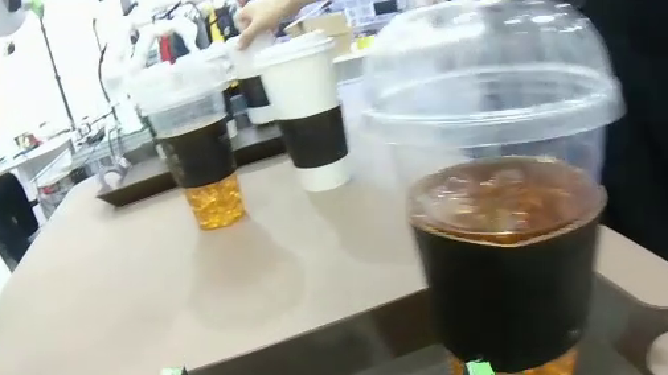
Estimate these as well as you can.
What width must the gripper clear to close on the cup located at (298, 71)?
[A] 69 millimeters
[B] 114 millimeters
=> A
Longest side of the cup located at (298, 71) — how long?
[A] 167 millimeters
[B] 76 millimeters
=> A
